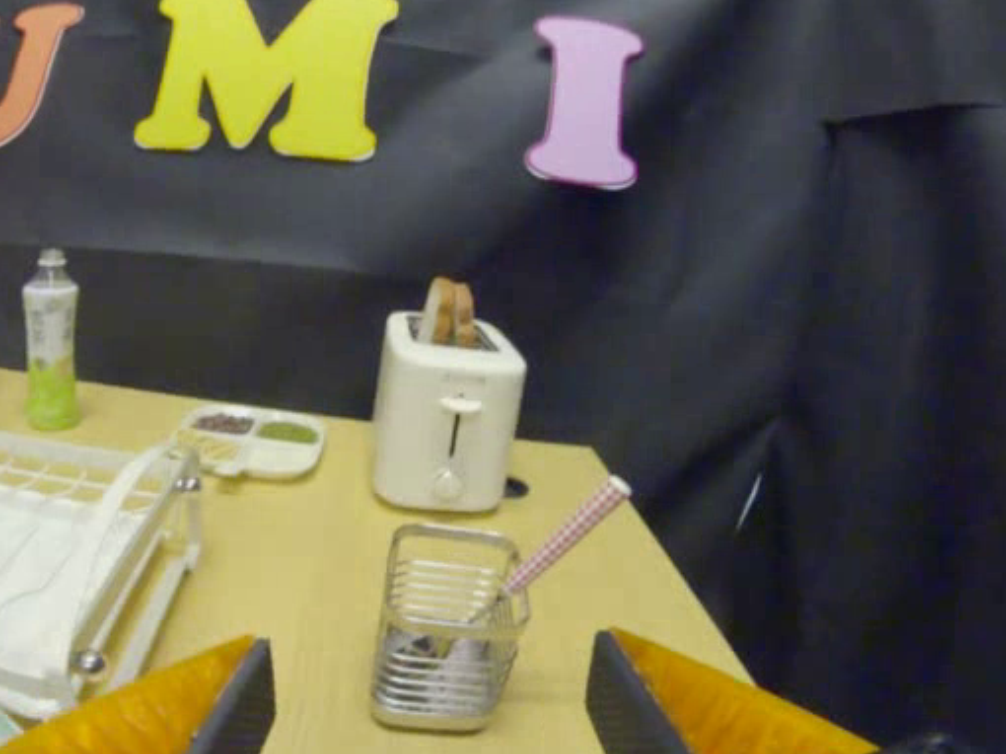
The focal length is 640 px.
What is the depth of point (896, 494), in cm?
64.4
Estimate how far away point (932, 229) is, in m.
0.600
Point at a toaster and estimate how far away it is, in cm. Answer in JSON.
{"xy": [448, 389], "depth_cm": 54.6}
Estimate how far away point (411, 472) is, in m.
0.568
